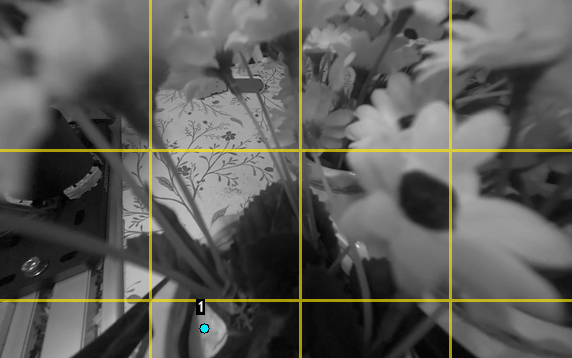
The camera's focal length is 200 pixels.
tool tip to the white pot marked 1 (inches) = 1.4
